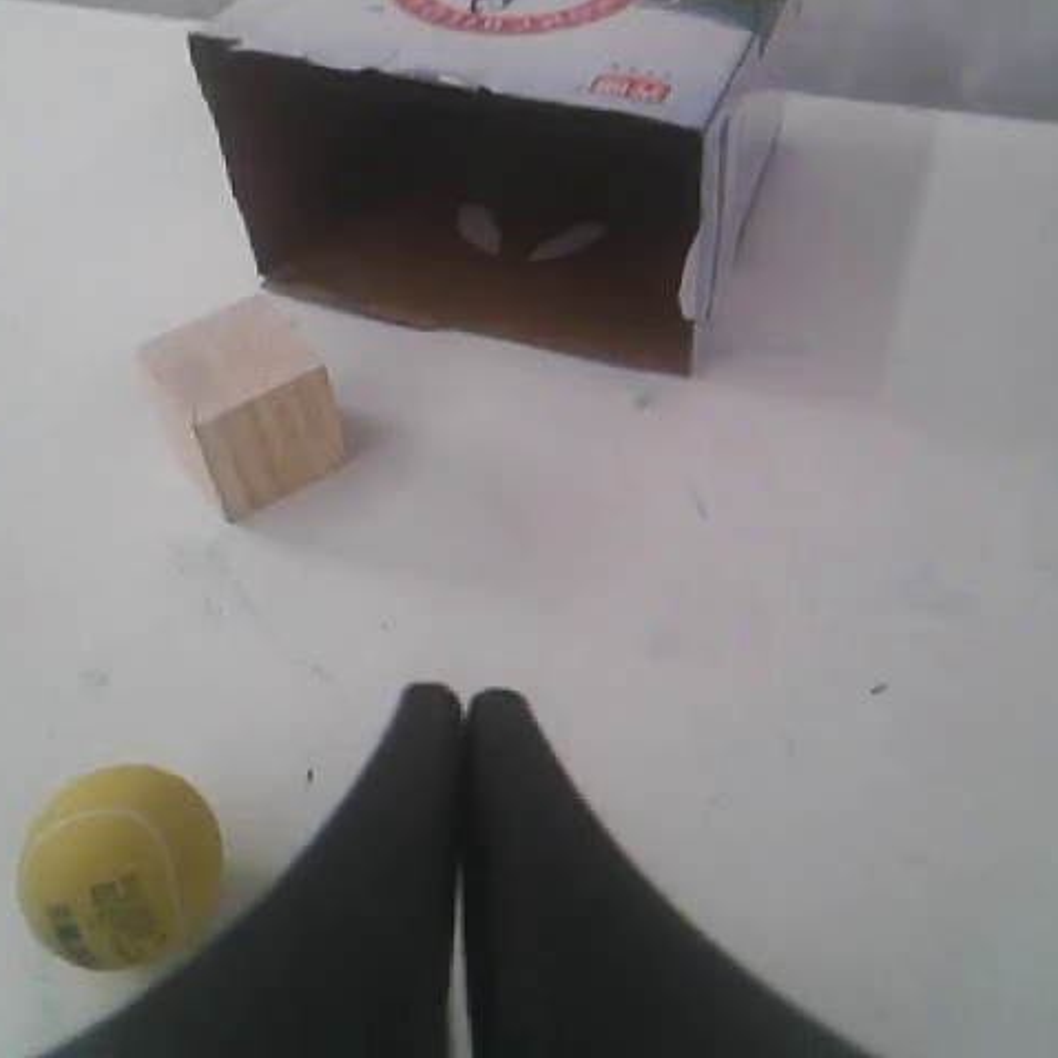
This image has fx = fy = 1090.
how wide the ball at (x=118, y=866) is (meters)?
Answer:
I'd say 0.058 m.
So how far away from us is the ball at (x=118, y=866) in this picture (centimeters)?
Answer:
The ball at (x=118, y=866) sits about 30.9 cm away.
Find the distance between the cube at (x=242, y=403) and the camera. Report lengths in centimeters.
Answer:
I'd say 42.8 cm.
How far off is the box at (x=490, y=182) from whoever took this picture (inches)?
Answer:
24.8 in from the camera.
